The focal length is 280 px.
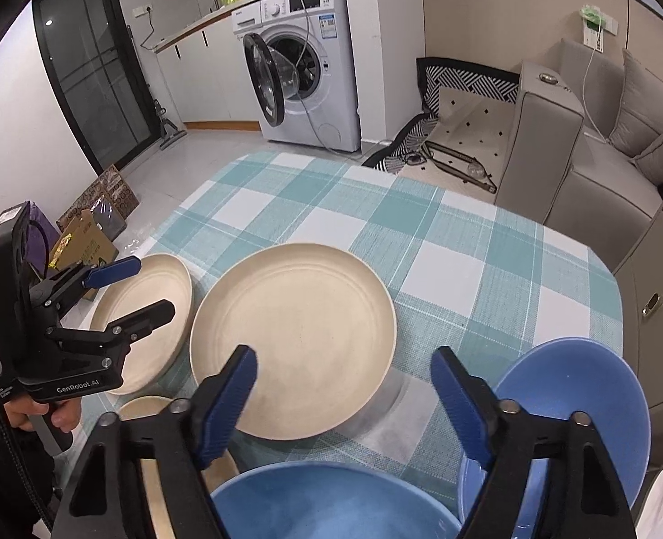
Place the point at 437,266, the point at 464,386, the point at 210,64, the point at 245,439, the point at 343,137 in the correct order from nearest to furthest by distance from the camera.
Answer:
1. the point at 464,386
2. the point at 245,439
3. the point at 437,266
4. the point at 343,137
5. the point at 210,64

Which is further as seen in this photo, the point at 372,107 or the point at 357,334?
the point at 372,107

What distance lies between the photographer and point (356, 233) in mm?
333

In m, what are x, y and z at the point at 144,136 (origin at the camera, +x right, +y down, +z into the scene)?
(-1.625, -1.160, 1.799)

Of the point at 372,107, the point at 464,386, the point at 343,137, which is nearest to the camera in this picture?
the point at 464,386

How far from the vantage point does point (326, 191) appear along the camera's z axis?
0.392 m

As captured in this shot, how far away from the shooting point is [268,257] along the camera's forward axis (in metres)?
0.302

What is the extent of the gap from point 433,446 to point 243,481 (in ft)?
0.497

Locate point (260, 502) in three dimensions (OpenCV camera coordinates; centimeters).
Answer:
(-4.8, 14.8, 12.7)

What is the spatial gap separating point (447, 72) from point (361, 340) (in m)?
1.508

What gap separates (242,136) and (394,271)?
1777 millimetres

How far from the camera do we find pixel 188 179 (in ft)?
4.778

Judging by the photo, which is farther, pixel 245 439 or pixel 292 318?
pixel 292 318

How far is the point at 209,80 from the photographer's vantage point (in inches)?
56.97

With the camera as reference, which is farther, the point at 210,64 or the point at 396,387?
the point at 210,64

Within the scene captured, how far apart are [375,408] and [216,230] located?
318mm

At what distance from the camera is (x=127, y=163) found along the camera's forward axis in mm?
1776

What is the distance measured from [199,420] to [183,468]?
0.019 meters

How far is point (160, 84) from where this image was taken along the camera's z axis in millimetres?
1617

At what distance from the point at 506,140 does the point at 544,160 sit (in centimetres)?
81.6

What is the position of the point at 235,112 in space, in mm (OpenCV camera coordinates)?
(-668, -1079, 1609)

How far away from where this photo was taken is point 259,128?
1640 millimetres

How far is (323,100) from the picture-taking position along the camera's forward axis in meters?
1.091
